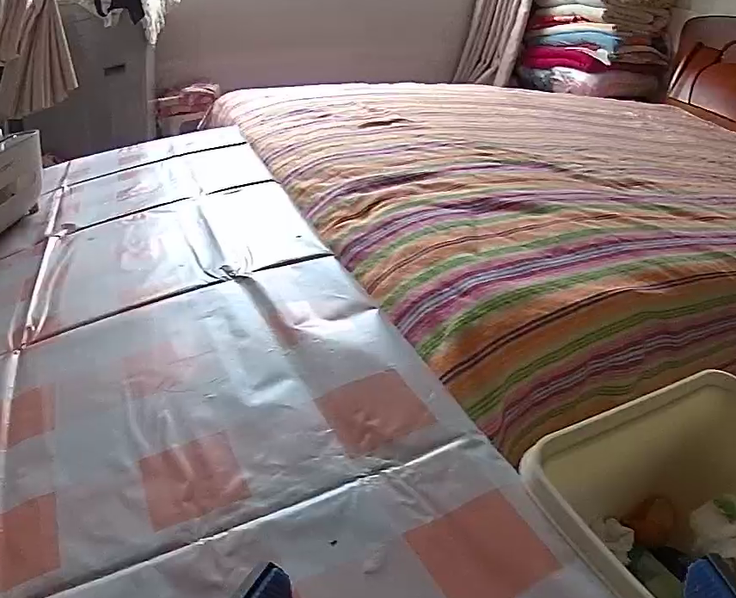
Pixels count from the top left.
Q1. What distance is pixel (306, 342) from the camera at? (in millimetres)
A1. Somewhere near 367 millimetres.

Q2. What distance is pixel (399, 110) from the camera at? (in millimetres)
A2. Somewhere near 1109 millimetres.

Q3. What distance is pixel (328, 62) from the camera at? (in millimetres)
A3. Somewhere near 2646 millimetres.

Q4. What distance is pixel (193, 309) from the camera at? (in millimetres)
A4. Somewhere near 416 millimetres.

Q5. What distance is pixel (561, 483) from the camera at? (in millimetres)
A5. Somewhere near 285 millimetres.

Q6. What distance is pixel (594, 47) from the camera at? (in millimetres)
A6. Somewhere near 2238 millimetres.

